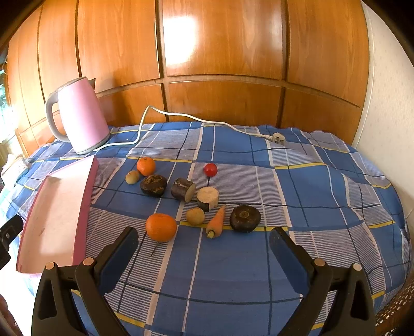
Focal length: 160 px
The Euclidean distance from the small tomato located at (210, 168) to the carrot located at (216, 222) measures 12.0 cm.
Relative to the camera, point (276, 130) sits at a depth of 46.7 cm.
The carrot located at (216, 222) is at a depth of 21.1 cm.
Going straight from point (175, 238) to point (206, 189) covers 9.0 cm.
